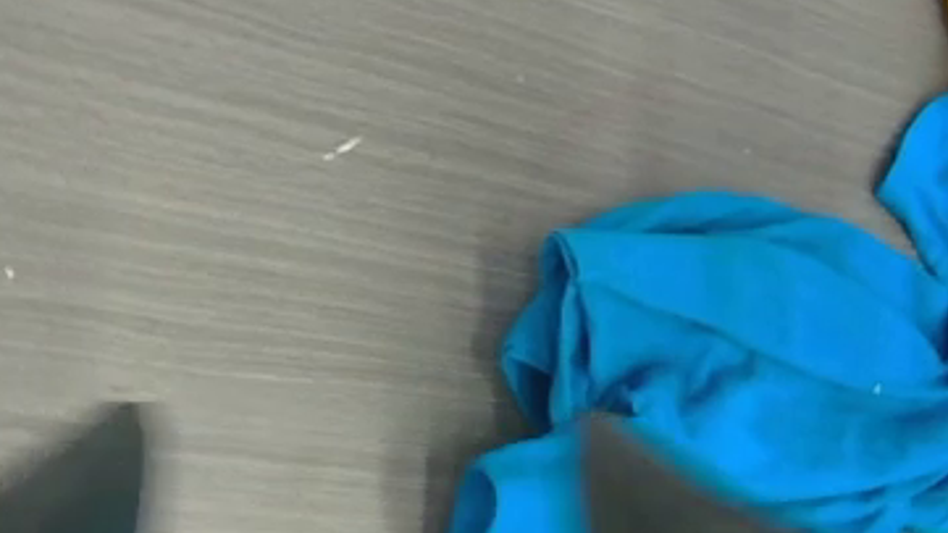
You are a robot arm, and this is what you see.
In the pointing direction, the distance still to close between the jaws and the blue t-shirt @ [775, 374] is 225 millimeters.
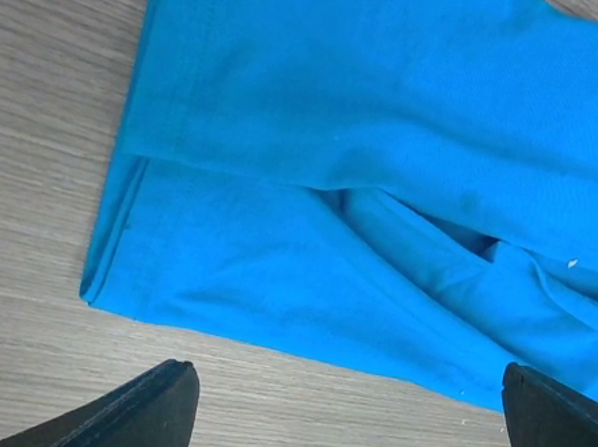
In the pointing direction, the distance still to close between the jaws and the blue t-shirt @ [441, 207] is 123 millimeters.
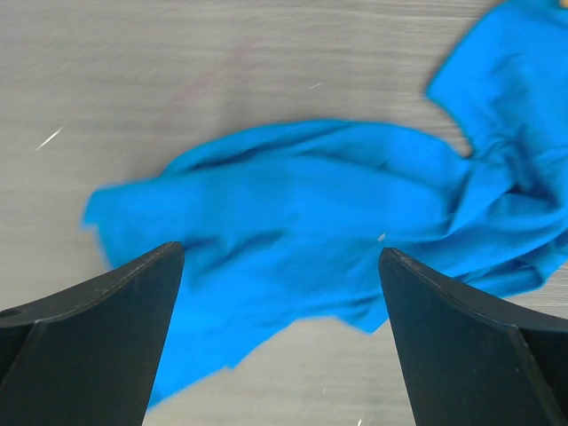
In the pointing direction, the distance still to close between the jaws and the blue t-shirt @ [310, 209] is 108 millimeters.
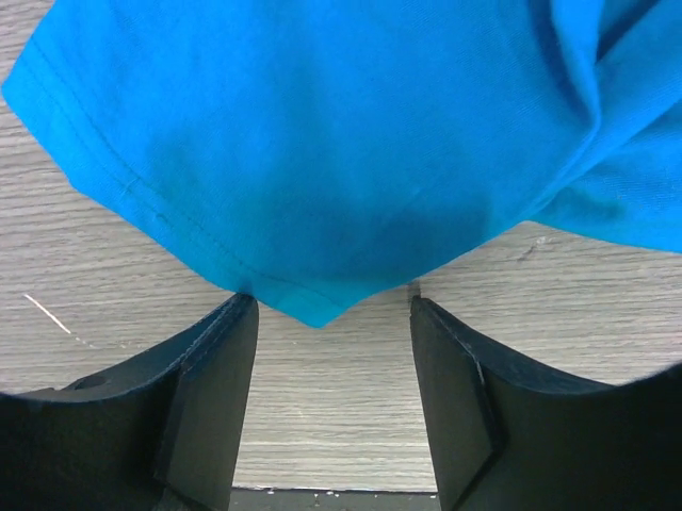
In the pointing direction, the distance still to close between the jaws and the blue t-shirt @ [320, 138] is 21 millimeters.
